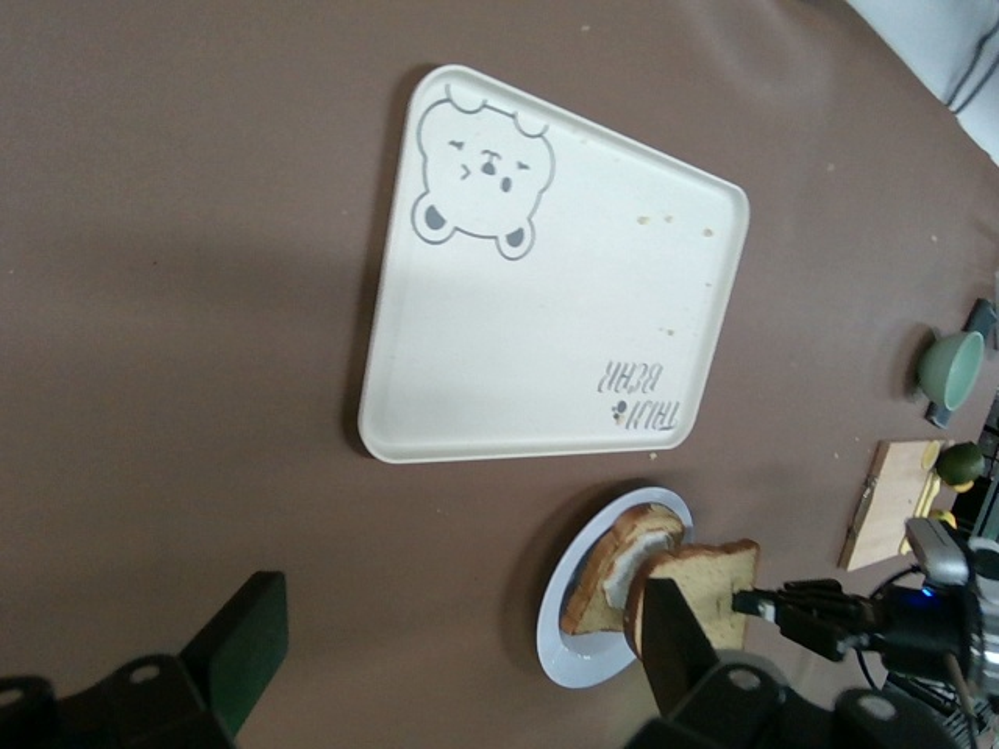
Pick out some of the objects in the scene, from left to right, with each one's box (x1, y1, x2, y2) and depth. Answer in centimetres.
- white rectangular tray: [359, 66, 749, 462]; 48.0 cm
- white oval plate: [535, 487, 693, 688]; 58.7 cm
- wooden cutting board: [840, 440, 946, 571]; 106.9 cm
- green bowl: [918, 331, 983, 410]; 95.2 cm
- green avocado: [935, 442, 985, 487]; 111.5 cm

